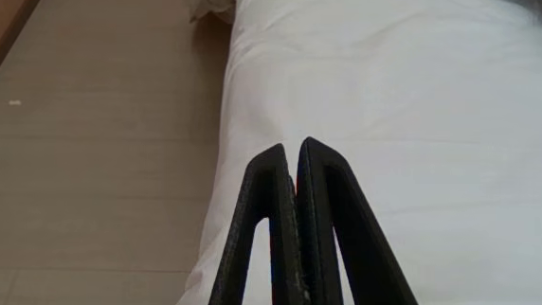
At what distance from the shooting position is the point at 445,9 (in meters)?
0.714

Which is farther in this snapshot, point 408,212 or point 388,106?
point 388,106

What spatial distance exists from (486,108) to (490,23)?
164 mm

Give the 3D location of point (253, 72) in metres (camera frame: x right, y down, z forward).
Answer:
(-0.020, -0.083, 0.649)

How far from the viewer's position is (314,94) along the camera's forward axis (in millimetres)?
590

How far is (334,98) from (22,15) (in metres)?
1.567

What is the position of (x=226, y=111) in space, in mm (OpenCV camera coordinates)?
(-48, -43, 648)

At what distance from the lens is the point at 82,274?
113.8 cm

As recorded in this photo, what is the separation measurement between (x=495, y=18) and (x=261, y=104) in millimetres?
295

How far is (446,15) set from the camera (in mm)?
706

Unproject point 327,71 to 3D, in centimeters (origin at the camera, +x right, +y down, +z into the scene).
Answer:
(5.4, -8.0, 61.9)

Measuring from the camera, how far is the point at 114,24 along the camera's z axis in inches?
73.61

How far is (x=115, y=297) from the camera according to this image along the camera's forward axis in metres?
1.099

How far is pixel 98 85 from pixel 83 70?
9.1 centimetres

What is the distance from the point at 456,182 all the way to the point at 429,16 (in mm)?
269

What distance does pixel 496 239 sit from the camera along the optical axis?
1.508 feet

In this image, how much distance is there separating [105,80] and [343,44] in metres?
1.122

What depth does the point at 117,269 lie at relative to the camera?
1149 mm

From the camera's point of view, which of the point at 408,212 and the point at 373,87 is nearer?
the point at 408,212

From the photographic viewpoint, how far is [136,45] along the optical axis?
1775mm

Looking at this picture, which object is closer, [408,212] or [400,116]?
[408,212]
